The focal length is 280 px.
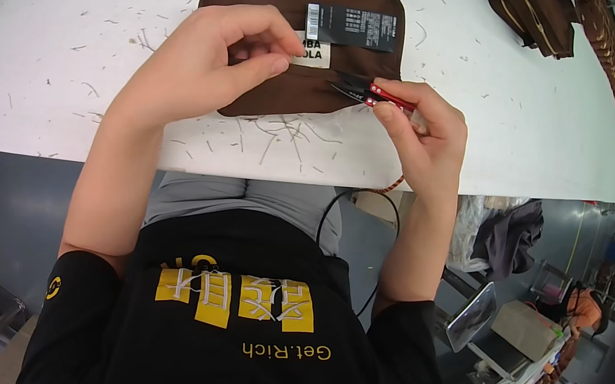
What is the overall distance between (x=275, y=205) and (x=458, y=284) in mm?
1331

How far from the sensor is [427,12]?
324 mm

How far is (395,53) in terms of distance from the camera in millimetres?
221

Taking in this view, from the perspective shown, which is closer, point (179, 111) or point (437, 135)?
point (179, 111)

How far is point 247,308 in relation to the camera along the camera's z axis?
0.246 metres

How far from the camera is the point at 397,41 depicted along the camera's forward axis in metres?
0.214

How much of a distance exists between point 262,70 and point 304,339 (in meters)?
0.237

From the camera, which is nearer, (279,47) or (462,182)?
(279,47)

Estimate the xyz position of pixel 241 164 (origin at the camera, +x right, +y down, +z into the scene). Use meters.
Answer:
(-0.070, -0.029, 0.289)

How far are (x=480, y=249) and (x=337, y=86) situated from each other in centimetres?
63.5

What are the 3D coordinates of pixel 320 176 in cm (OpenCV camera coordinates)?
(1.4, -1.8, 31.6)

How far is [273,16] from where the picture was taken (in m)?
0.160

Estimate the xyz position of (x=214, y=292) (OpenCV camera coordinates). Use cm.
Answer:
(-8.2, 9.5, 23.6)

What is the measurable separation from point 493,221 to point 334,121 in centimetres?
62.5

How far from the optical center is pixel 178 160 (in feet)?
0.883

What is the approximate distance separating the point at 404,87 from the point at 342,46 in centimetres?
6.8

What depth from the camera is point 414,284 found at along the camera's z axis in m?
0.325

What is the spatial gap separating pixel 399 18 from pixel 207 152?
23.5 cm

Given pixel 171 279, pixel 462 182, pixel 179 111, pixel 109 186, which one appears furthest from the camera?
pixel 462 182

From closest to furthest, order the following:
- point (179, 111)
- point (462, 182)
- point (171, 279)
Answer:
point (179, 111), point (171, 279), point (462, 182)

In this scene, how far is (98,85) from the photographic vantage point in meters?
0.226

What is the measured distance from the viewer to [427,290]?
1.111 feet
